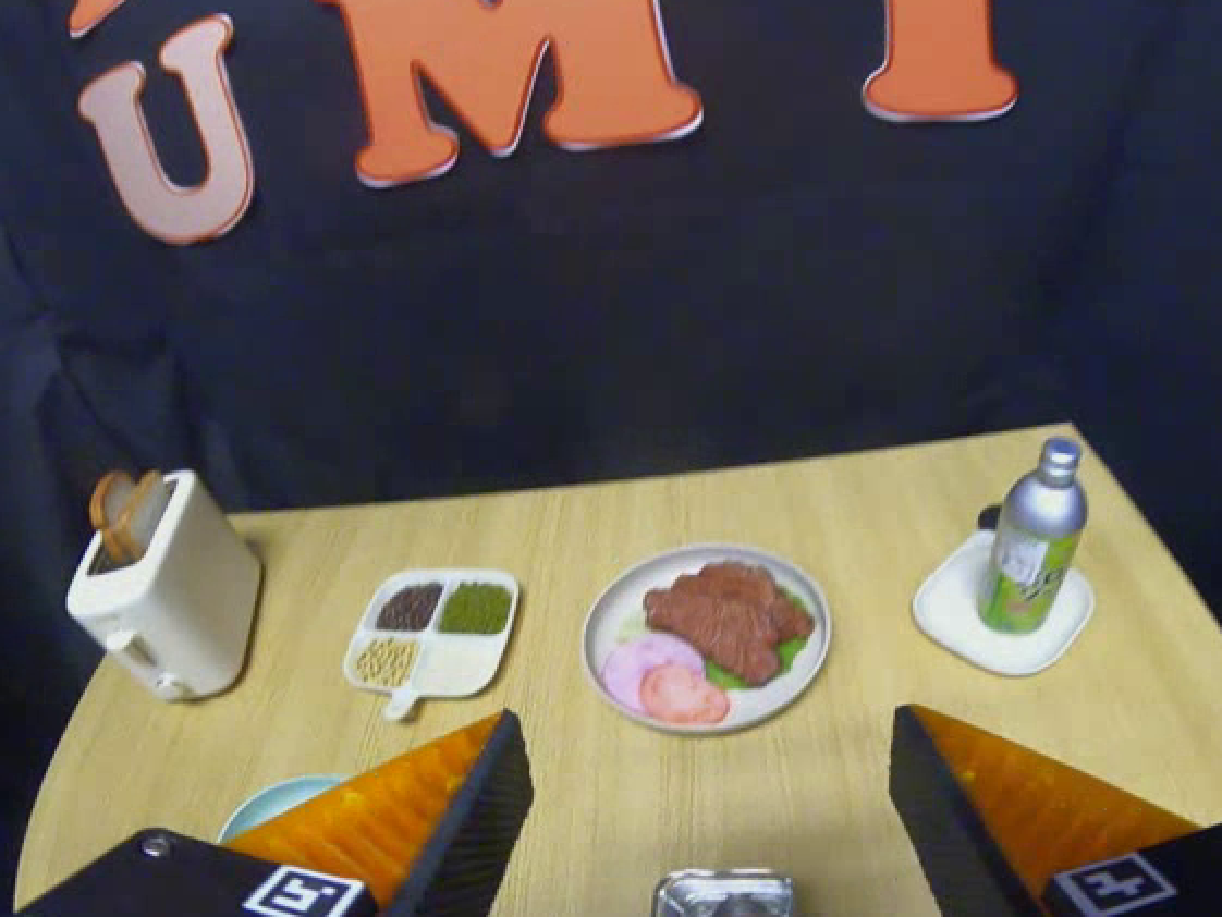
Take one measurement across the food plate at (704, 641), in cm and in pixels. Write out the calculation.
Actual size ≈ 20.5 cm
Opposite edges: (582, 639), (831, 639)
Size in pixels = 831 - 582 = 249 px
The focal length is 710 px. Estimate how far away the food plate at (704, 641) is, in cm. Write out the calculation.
Distance = focal length * actual size / size in pixels = 710 * 20.5 / 249 = 58.5 cm
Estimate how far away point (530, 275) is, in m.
0.710
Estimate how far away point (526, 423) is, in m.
0.828
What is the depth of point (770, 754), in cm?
47.0
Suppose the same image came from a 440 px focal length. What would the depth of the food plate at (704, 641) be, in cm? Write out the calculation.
Distance = focal length * actual size / size in pixels = 440 * 20.5 / 249 = 36.2 cm
